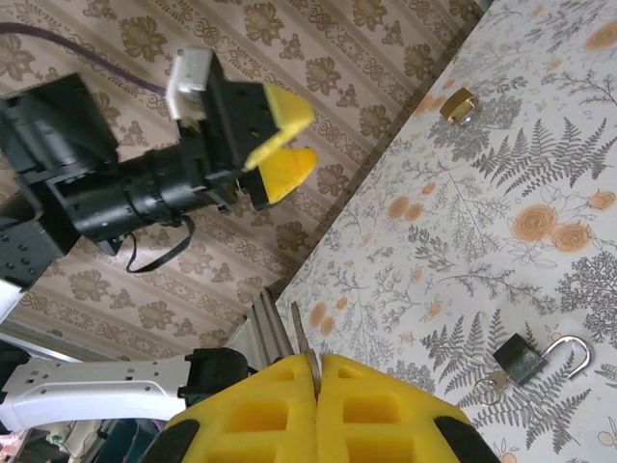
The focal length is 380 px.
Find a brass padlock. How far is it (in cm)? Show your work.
Position in the image: (458, 102)
Endpoints: (449, 97), (469, 116)
Size in the image = √((469 - 449)² + (116 - 97)²) = 28 px
Physical size ≈ 4.2 cm
Distance = focal length × physical size / size in the image = 380 × 4.2 / 28 = 57.0 cm
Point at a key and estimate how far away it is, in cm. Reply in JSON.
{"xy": [497, 381], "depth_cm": 30.9}
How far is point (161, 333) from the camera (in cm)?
76.3
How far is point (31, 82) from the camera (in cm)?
57.3
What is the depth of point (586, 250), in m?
0.309
